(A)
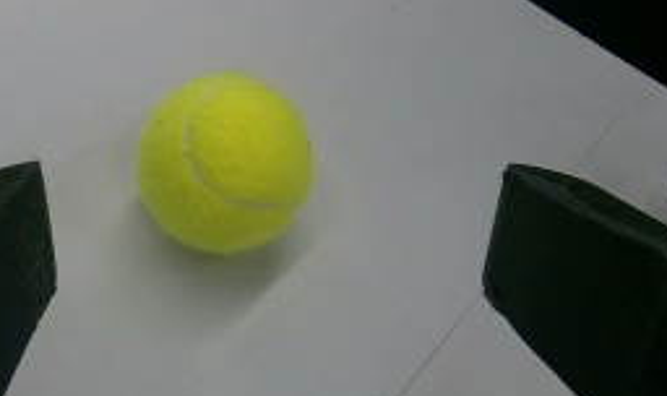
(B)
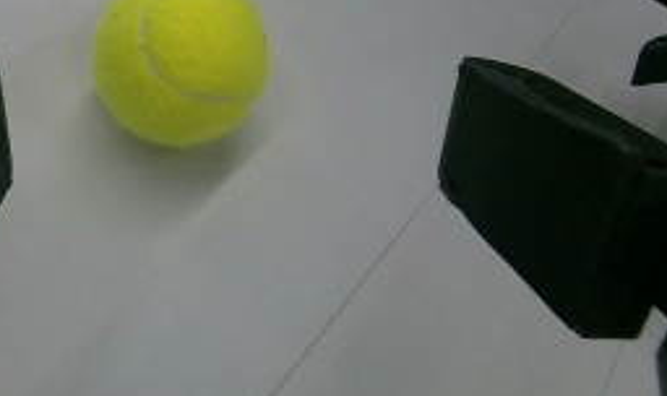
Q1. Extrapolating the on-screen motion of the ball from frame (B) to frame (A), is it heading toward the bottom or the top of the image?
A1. the bottom

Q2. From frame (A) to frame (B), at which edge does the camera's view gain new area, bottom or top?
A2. bottom

